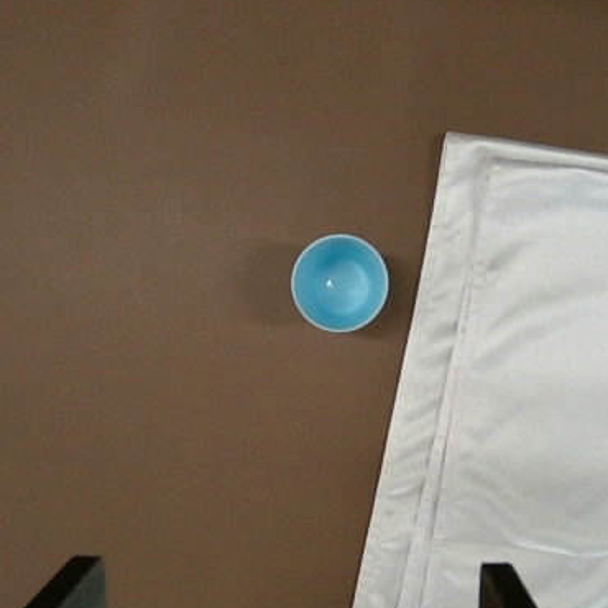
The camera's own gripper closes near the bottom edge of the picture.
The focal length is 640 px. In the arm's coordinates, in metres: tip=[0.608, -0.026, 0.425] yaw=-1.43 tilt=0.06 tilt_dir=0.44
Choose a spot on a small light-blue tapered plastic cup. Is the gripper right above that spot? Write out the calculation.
Small light-blue tapered plastic cup: pixel (340, 281)
Going straight down, the gripper lands at: (331, 402)
Error right in the picture ≈ 0.011 m
Error up in the picture ≈ 0.111 m
Picture right, in the arm's axes = (cos(yaw), sin(yaw)) = (cos(-1.43), sin(-1.43)) = (0.140, -0.990)
Picture up, in the arm's axes = (-sin(yaw), cos(yaw)) = (0.990, 0.140)
Move = error right × picture right + error up × picture up = 0.011 × (0.140, -0.990) + 0.111 × (0.990, 0.140) = (0.111, 0.005) m
Target = tip + move = (0.608, -0.026) + (0.111, 0.005) = (0.719, -0.021) m
Distance to move = √(0.111² + 0.005²) = 0.111 m
Lined up (within 0.02 m)? 0.111 ≥ 0.02, so no
